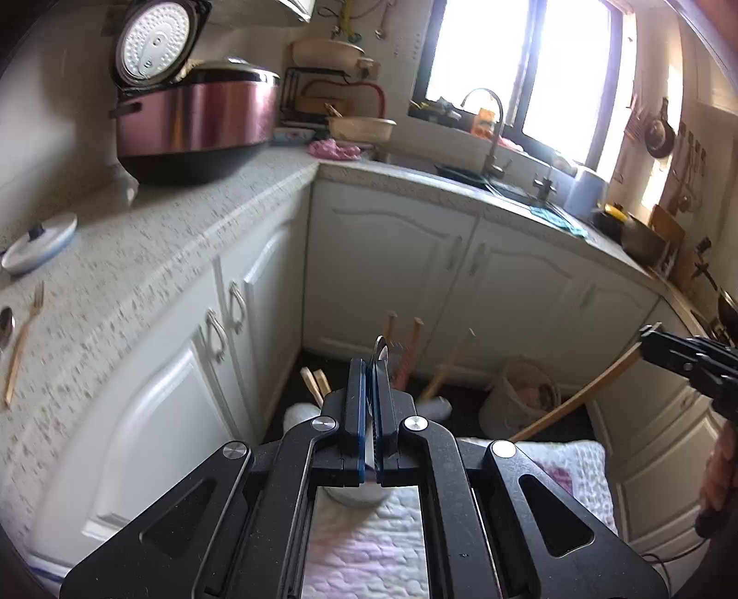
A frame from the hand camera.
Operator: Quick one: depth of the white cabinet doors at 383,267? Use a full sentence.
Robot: The distance between the lens and the white cabinet doors at 383,267 is 33.0 in.
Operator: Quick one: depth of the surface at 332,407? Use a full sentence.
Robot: The distance between the lens and the surface at 332,407 is 3.6 in.
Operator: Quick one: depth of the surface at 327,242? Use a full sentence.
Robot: The distance between the lens and the surface at 327,242 is 32.0 in.
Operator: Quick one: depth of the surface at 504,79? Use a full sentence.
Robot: The distance between the lens and the surface at 504,79 is 36.3 in.
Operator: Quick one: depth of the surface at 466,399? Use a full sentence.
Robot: The distance between the lens and the surface at 466,399 is 42.1 in.
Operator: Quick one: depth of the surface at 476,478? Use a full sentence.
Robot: The distance between the lens and the surface at 476,478 is 2.5 in.
